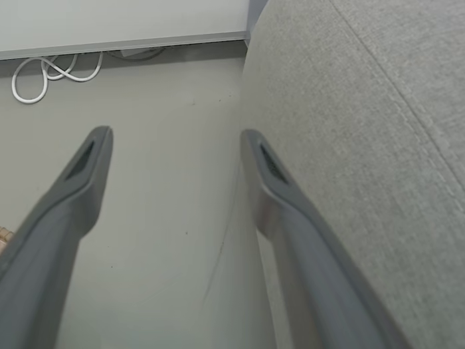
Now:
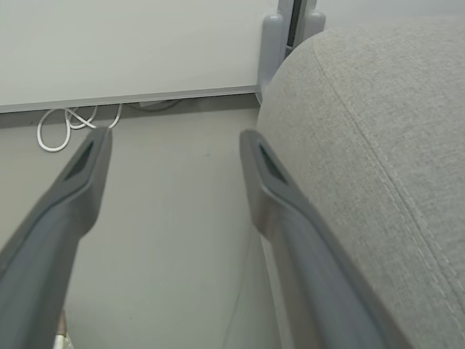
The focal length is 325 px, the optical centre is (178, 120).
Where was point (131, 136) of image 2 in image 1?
[114, 88]
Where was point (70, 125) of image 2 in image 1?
[47, 76]
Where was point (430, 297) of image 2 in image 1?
[454, 226]
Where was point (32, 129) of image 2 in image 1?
[7, 80]
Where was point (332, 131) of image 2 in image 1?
[332, 51]
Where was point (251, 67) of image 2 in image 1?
[241, 10]
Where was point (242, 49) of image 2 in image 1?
out of view
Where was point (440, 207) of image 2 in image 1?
out of view
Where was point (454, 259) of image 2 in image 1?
out of view
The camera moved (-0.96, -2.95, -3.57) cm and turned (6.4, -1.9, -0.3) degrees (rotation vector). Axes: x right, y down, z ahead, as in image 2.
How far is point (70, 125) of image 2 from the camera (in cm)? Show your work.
Same point in image 1: (47, 76)
Lens distortion: small
Corrected for the turn = (47, 76) rotated by (-6.4, 1.9, 0.3) degrees = (61, 112)
Disparity in y = 112 − 125 = -13 px
Pixels from centre = 112 − 120 = -8 px
Depth = (focal length × move down − pixels from centre × move ahead) / disparity = (325 × (-2.95) − (-8) × (-3.57)) / (-13) = (-958.75 − 28.56) / (-13) = -987.31 / (-13) = 75.9 cm
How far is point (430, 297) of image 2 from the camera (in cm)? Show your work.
Same point in image 1: (454, 226)
Lens distortion: too large to triangulate
Depth ≈ 14.7 cm
